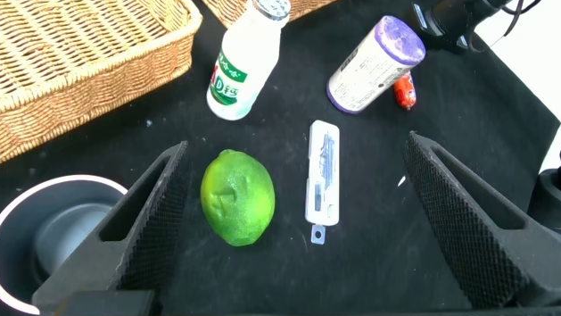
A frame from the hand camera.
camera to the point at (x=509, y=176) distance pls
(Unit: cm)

~49.0 centimetres

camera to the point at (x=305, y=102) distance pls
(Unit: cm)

~38.0 centimetres

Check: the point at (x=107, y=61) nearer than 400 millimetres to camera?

yes

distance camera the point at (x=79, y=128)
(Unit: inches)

~10.2 inches

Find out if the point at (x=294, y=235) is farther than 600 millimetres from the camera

no

